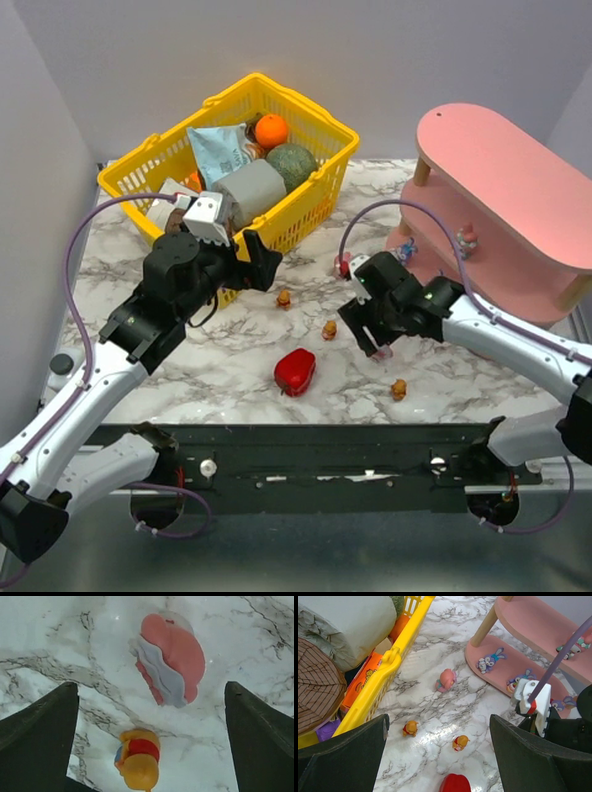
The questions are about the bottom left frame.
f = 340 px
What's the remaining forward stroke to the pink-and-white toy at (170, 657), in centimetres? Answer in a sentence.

Ignoring sideways offset, the pink-and-white toy at (170, 657) is ahead of the fingertips along the gripper's pointing direction by 3.1 cm.

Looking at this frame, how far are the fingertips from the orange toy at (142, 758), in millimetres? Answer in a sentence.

The orange toy at (142, 758) lies roughly 103 mm from the fingertips.

